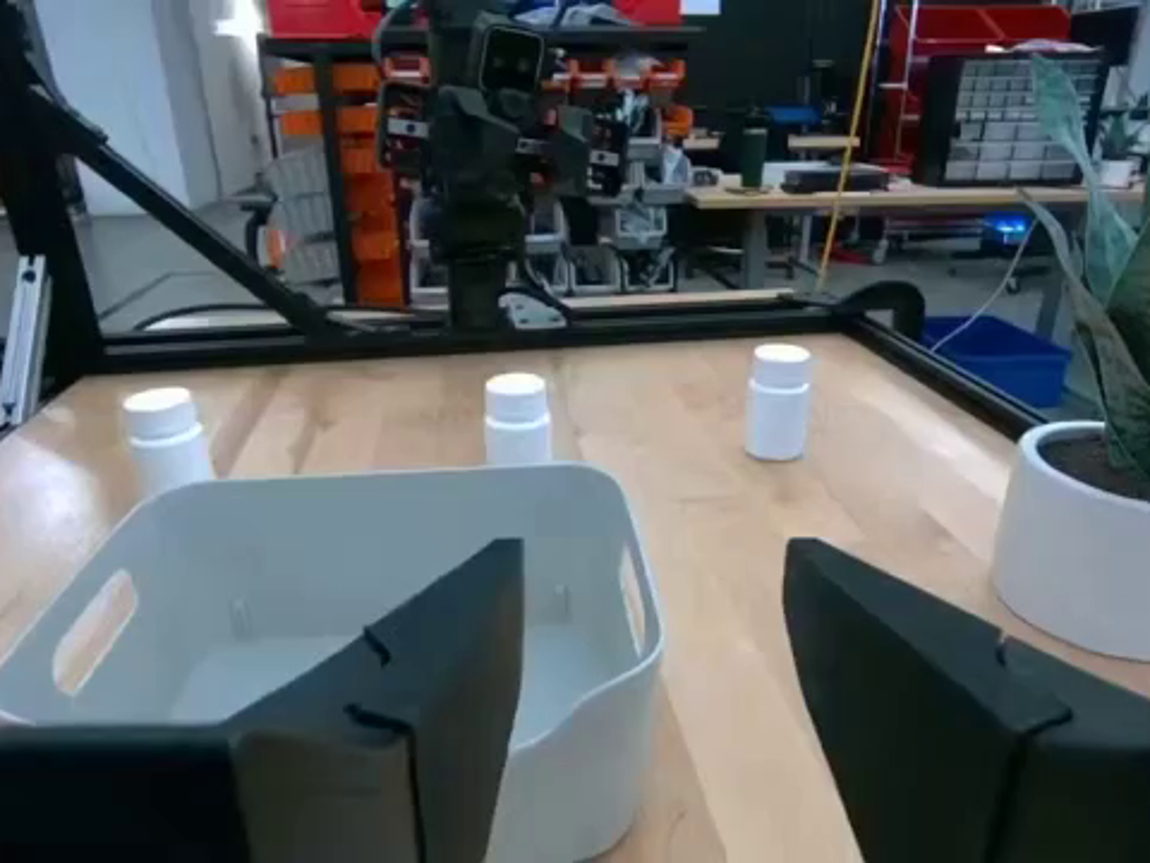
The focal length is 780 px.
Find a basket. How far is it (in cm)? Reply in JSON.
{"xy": [267, 564], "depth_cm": 33.1}
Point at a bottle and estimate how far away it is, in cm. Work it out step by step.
Pixel: (782, 360)
Endpoints: (776, 460), (783, 345)
Size in pixels = √((783 - 776)² + (460 - 345)²) = 115 px
Physical size ≈ 7.6 cm
Depth = focal length · physical size / size in pixels = 780 · 7.6 / 115 = 51.5 cm
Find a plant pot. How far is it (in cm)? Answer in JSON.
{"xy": [1117, 566], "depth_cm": 31.9}
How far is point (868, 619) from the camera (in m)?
0.079
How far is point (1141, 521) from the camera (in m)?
0.308
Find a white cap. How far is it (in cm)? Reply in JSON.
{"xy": [159, 408], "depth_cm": 43.4}
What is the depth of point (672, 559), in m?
0.411
